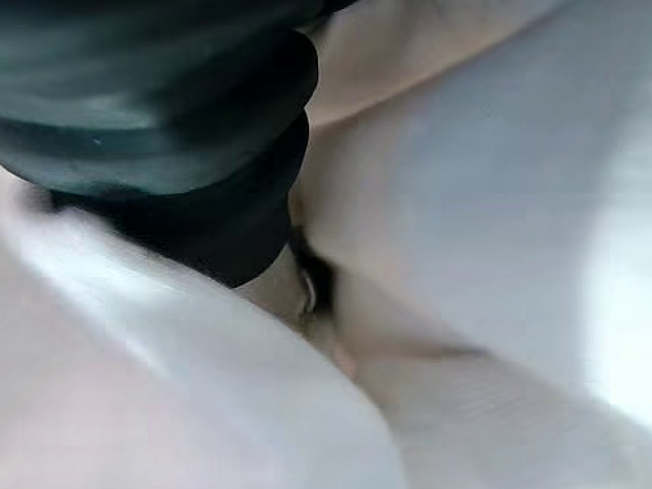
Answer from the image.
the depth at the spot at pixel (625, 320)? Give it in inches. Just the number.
2.5
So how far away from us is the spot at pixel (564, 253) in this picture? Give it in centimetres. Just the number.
6.7
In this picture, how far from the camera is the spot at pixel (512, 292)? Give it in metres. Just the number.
0.072
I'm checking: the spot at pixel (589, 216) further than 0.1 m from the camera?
no
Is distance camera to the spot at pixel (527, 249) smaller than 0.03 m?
no
